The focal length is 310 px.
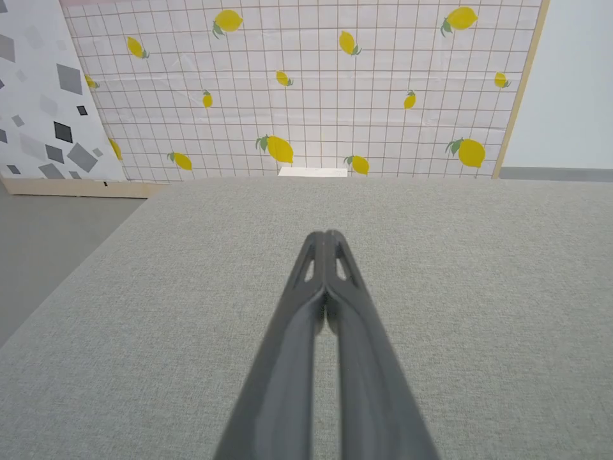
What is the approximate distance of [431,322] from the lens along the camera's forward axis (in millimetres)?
250

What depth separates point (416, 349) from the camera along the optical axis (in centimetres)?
23.3

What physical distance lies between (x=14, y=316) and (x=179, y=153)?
0.618 meters

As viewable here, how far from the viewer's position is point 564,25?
811 mm

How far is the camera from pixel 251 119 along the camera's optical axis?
92.3cm

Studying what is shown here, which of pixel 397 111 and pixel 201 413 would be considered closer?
pixel 201 413

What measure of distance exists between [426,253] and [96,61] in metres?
1.045

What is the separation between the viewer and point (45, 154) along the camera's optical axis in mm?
1089

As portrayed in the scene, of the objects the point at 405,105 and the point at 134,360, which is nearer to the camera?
the point at 134,360

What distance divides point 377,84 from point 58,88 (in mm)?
959

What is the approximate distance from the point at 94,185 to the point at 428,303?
126.6cm

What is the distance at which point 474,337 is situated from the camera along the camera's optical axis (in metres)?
0.237

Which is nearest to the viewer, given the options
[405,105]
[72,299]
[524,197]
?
[72,299]

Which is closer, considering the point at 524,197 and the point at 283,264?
the point at 283,264

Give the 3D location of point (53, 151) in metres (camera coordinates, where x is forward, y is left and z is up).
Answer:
(1.072, 0.884, 0.276)

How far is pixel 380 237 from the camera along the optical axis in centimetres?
33.8

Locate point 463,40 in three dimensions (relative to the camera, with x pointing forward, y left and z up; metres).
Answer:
(0.740, -0.394, 0.475)

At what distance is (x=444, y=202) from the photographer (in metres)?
0.392

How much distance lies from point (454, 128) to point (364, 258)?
73.7 centimetres

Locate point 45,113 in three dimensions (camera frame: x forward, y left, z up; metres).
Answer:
(0.984, 0.846, 0.378)

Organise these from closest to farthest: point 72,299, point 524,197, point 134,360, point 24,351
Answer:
point 134,360 < point 24,351 < point 72,299 < point 524,197

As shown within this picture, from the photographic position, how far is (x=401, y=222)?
1.176 ft

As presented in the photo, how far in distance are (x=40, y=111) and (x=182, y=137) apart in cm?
48.0
